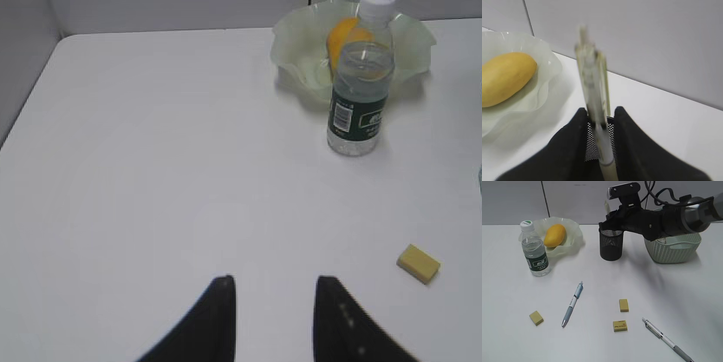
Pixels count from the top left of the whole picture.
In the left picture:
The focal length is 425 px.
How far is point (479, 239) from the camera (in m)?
0.412
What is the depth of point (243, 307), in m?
0.373
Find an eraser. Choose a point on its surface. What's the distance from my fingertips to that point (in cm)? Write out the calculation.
Where the fingertips would meet: pixel (274, 319), depth ≈ 12.0 cm
Eraser: pixel (418, 263), depth ≈ 38.5 cm
Forward = object depth - fingertip depth = 38.5 - 12.0 = 26.5 cm
Right of the fingertips ≈ 13.5 cm
Down from the fingertips ≈ 2.8 cm
Total distance = sqrt(forward^2 + right^2 + down^2) = sqrt(26.5^2 + 13.5^2 + 2.8^2) = 29.9 cm
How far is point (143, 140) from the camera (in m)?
0.520
